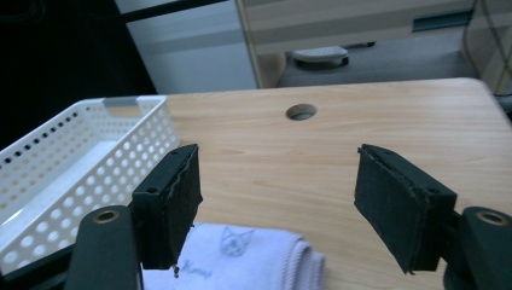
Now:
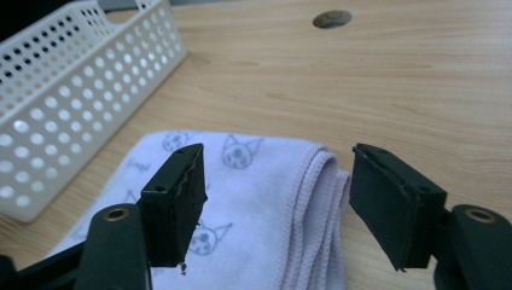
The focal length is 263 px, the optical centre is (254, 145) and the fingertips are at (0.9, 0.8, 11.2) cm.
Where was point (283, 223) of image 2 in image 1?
out of view
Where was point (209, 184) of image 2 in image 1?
[211, 271]
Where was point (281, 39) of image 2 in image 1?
[261, 129]
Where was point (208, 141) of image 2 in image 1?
[208, 234]
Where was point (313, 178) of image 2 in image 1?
[295, 265]
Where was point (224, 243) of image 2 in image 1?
out of view
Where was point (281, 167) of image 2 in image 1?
[270, 255]
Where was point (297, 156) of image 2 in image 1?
[281, 245]
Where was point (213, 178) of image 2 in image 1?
[214, 266]
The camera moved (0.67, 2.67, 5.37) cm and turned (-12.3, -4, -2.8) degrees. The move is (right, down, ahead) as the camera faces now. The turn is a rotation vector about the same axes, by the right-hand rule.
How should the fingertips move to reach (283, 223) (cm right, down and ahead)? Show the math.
Match in image 1: out of view, so can't triangulate
Depth ~ 14.0 cm
Right of the camera = (x - centre x) * depth / focal length = (283 - 254) * 14.0 / 263 = 1.5 cm
Down from the camera = (y - centre y) * depth / focal length = (223 - 145) * 14.0 / 263 = 4.2 cm
From the fingertips = (right, down, depth) - fingertips = (1.5, 4.2, 14.0) - (0.9, 0.8, 11.2) = (0.6, 3.4, 2.8) cm
Is that point where the fingertips would close? no
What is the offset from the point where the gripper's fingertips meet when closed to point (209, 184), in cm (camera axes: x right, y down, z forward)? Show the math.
Match in image 1: (211, 271)
Lens distortion: small
Corrected for the turn = (211, 271) rotated by (12.3, 4, 2.8) degrees = (228, 205)
Disparity in y = 205 - 184 = 21 px
Pixels from centre = 205 - 145 = 60 px
Depth = (focal length * move down - pixels from centre * move ahead) / disparity = (263 * 2.67 - 60 * 5.37) / 21 = (702.21 - 322.2) / 21 = 380.01 / 21 = 18.1 cm
Right of the camera = (x - centre x) * depth / focal length = (209 - 254) * 18.1 / 263 = -3.1 cm
Down from the camera = (y - centre y) * depth / focal length = (184 - 145) * 18.1 / 263 = 2.7 cm
From the fingertips = (right, down, depth) - fingertips = (-3.1, 2.7, 18.1) - (0.9, 0.8, 11.2) = (-4.0, 1.9, 6.9) cm
Is that point where the fingertips would close? no
